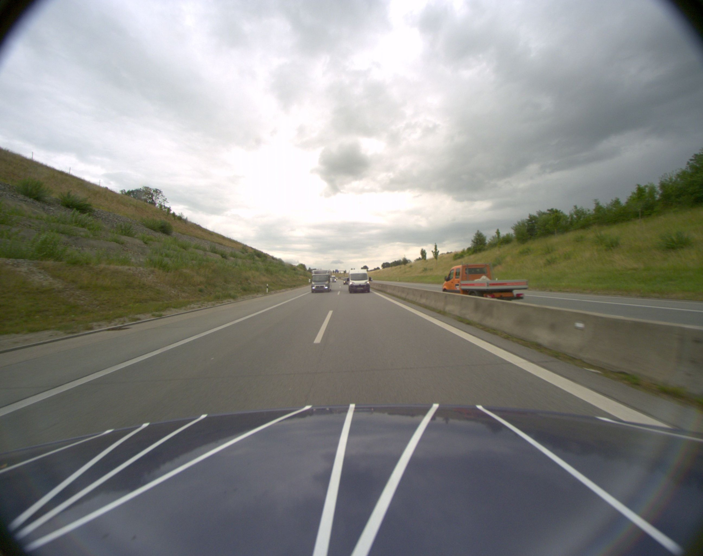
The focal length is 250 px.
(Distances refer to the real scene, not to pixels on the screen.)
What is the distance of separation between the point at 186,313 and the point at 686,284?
2863cm

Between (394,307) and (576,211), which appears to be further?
(576,211)

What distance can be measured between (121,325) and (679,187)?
1812 inches

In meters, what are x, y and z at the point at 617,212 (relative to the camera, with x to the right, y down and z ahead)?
(33.56, -8.70, 31.33)

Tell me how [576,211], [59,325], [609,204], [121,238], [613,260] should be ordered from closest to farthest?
[59,325] → [613,260] → [121,238] → [609,204] → [576,211]

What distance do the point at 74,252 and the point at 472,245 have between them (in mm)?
66437

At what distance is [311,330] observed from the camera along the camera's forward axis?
317 inches

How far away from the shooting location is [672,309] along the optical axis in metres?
10.6

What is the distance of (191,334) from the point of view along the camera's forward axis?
27.0ft

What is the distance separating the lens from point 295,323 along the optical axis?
9428 millimetres

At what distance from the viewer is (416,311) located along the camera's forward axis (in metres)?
11.3

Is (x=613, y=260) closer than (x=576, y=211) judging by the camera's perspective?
Yes

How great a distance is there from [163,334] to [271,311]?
5293 mm

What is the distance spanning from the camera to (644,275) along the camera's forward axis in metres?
17.3

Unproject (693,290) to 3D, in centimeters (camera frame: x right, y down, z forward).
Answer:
(1902, 57, 1380)

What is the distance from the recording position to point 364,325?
860 centimetres

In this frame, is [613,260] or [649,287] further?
[613,260]

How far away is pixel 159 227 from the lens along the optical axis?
38480mm

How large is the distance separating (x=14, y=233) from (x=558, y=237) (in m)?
57.6

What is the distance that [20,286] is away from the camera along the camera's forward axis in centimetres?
964

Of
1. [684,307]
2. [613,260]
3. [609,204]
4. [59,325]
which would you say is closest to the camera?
[59,325]

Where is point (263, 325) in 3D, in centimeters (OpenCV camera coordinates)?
(-334, 167, 923)

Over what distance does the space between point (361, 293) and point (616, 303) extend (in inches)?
688
